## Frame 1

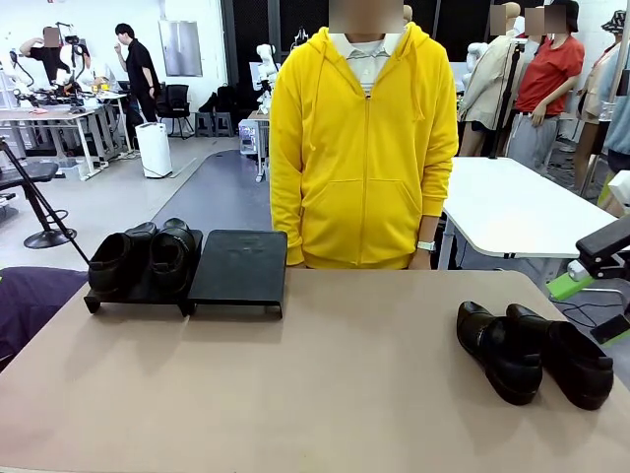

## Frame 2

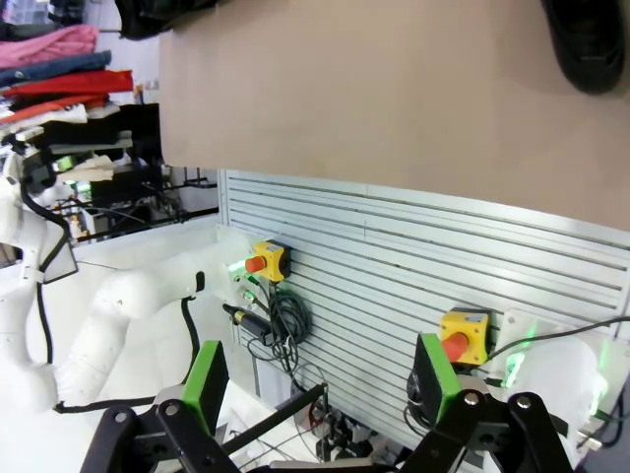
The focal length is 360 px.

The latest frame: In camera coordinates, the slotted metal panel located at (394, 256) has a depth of 66 cm.
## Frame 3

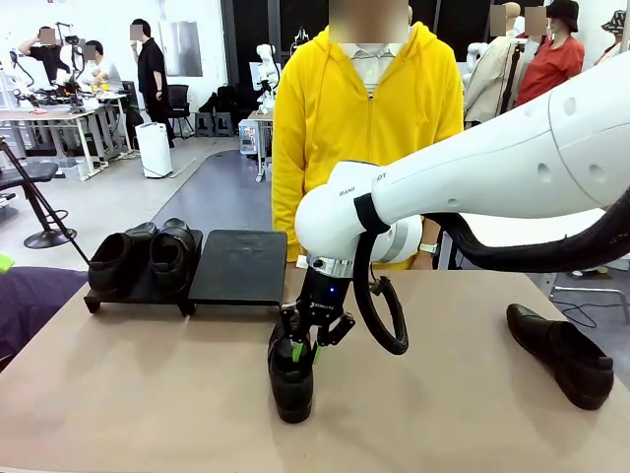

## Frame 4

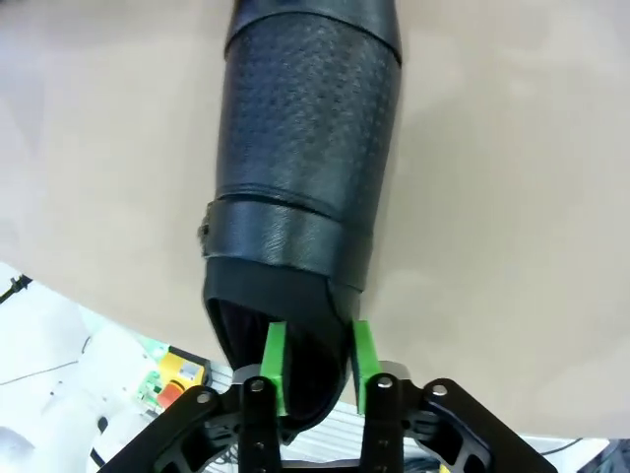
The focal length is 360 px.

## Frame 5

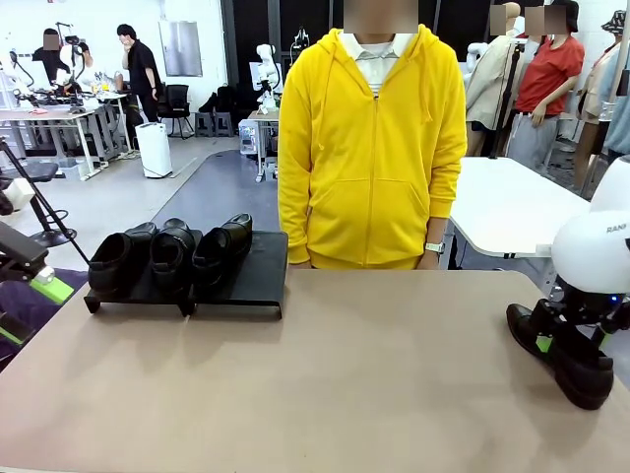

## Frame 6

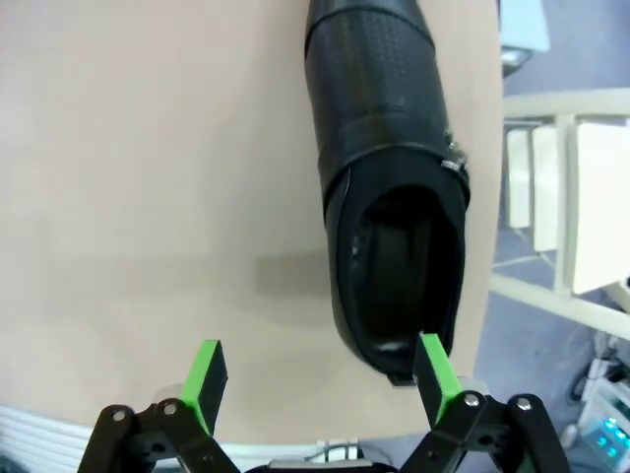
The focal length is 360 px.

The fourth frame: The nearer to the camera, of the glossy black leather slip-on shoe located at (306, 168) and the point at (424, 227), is the glossy black leather slip-on shoe located at (306, 168).
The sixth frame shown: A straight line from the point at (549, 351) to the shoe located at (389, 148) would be 172 cm long.
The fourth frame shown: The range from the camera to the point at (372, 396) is 11 cm.
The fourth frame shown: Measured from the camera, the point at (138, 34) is 18 cm away.
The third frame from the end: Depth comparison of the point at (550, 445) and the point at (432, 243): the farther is the point at (550, 445).
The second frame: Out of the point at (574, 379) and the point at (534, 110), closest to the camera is the point at (534, 110).
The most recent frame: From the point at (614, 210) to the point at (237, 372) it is 70 cm.
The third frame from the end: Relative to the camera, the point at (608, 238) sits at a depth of 17 cm.
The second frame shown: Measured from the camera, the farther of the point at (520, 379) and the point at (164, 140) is the point at (164, 140).
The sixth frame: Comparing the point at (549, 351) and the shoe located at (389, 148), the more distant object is the point at (549, 351).
